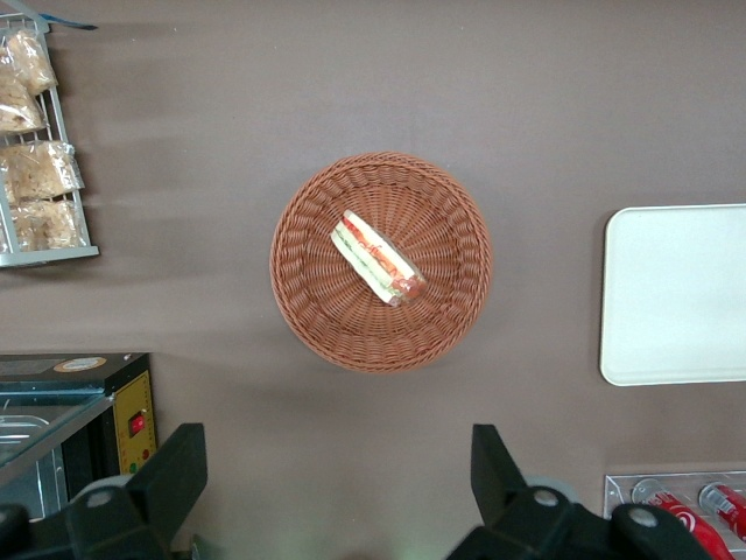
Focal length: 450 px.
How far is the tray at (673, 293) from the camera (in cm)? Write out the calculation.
Actual size ≈ 25.3 cm
Opposite edges: (673, 207), (673, 383)
Size in pixels = 383 - 207 = 176 px
Depth = focal length × actual size / size in pixels = 450 × 25.3 / 176 = 64.7 cm
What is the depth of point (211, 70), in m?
0.578
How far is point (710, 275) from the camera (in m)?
0.629
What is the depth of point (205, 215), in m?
0.608
